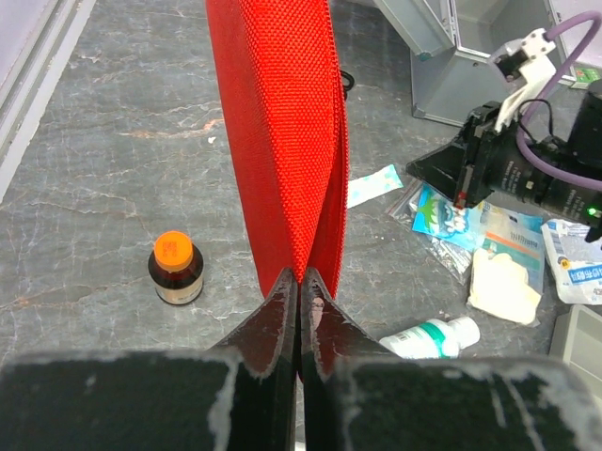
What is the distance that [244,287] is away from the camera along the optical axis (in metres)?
0.412

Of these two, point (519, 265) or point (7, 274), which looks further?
point (519, 265)

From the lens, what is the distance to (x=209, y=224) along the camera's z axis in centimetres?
43.3

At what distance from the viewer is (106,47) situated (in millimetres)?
505

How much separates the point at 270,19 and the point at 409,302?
37.8 cm

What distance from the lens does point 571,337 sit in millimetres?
426

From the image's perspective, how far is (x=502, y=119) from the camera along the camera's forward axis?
0.364 meters

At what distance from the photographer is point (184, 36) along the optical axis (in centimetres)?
53.9

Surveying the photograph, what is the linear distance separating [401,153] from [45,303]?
430mm

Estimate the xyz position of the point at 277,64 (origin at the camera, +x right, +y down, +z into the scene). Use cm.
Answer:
(-0.7, -4.7, 12.0)

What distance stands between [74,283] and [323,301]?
1.150 feet

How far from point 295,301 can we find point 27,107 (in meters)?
0.486

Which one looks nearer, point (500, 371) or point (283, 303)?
point (500, 371)

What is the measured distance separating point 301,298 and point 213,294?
0.305m

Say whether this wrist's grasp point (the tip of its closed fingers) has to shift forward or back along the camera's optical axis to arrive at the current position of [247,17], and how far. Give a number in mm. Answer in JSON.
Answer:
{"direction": "back", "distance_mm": 33}

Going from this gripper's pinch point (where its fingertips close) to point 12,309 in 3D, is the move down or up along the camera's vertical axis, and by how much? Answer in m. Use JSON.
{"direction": "down", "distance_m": 0.056}

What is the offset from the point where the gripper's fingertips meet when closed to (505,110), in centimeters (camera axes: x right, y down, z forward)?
(18.4, -12.3, 21.2)

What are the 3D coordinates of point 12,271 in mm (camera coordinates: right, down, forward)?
(-266, 42, 374)

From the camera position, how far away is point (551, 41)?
1.104 ft

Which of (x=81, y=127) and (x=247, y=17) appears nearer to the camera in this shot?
(x=247, y=17)

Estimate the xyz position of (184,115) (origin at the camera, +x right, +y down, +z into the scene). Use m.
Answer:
(-0.139, -0.132, 0.486)

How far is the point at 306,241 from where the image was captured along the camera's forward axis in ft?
0.419

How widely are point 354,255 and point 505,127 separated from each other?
197mm

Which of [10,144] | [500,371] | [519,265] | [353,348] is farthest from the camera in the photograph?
[519,265]

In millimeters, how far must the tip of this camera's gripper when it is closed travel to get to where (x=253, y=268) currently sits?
279

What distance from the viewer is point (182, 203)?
437 millimetres

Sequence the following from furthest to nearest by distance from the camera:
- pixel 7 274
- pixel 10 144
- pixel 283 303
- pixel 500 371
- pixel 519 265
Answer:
pixel 519 265, pixel 10 144, pixel 7 274, pixel 283 303, pixel 500 371
